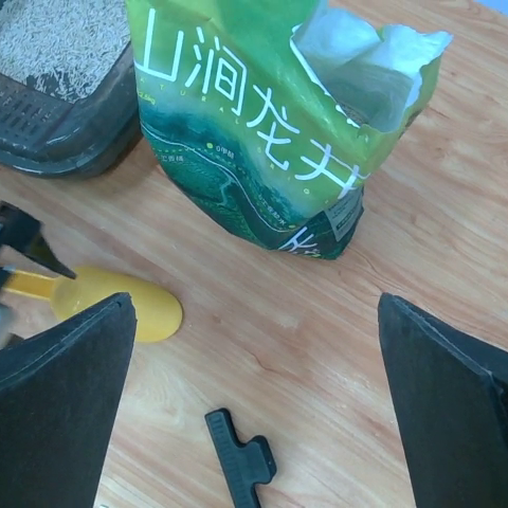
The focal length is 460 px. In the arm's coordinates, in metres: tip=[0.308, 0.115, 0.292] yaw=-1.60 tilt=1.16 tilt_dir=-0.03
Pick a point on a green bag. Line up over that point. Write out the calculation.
Green bag: at (285, 90)
Spot straight below the gripper: (253, 356)
Error right in the picture ≈ 0.019 m
Error up in the picture ≈ 0.124 m
Picture right, in the arm's axes = (cos(yaw), sin(yaw)) = (cos(-1.60), sin(-1.60)) = (-0.029, -1.000)
Picture up, in the arm's axes = (-sin(yaw), cos(yaw)) = (1.000, -0.029)
Move = error right × picture right + error up × picture up = 0.019 × (-0.029, -1.000) + 0.124 × (1.000, -0.029) = (0.123, -0.023) m
Goal = tip + move = (0.308, 0.115) + (0.123, -0.023) = (0.431, 0.092) m
Distance to move = √(0.123² + (-0.023)²) = 0.125 m
Lined up already (within 0.02 m)? 0.125 ≥ 0.02, so no
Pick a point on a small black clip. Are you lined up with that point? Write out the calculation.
Small black clip: at (247, 459)
Spot straight below the gripper: (253, 356)
Error right in the picture ≈ -0.005 m
Error up in the picture ≈ -0.086 m
Picture right, in the arm's axes = (cos(yaw), sin(yaw)) = (cos(-1.60), sin(-1.60)) = (-0.029, -1.000)
Picture up, in the arm's axes = (-sin(yaw), cos(yaw)) = (1.000, -0.029)
Move = error right × picture right + error up × picture up = -0.005 × (-0.029, -1.000) + (-0.086) × (1.000, -0.029) = (-0.086, 0.007) m
Goal = tip + move = (0.308, 0.115) + (-0.086, 0.007) = (0.222, 0.122) m
Distance to move = √((-0.086)² + 0.007²) = 0.086 m
Lined up (within 0.02 m)? 0.086 ≥ 0.02, so no
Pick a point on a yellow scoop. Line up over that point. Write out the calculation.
Yellow scoop: at (69, 295)
Spot straight below the gripper: (253, 356)
Error right in the picture ≈ -0.159 m
Error up in the picture ≈ 0.048 m
Picture right, in the arm's axes = (cos(yaw), sin(yaw)) = (cos(-1.60), sin(-1.60)) = (-0.029, -1.000)
Picture up, in the arm's axes = (-sin(yaw), cos(yaw)) = (1.000, -0.029)
Move = error right × picture right + error up × picture up = -0.159 × (-0.029, -1.000) + 0.048 × (1.000, -0.029) = (0.053, 0.158) m
Goal = tip + move = (0.308, 0.115) + (0.053, 0.158) = (0.361, 0.273) m
Distance to move = √(0.053² + 0.158²) = 0.167 m
Lined up already (within 0.02 m)? 0.167 ≥ 0.02, so no
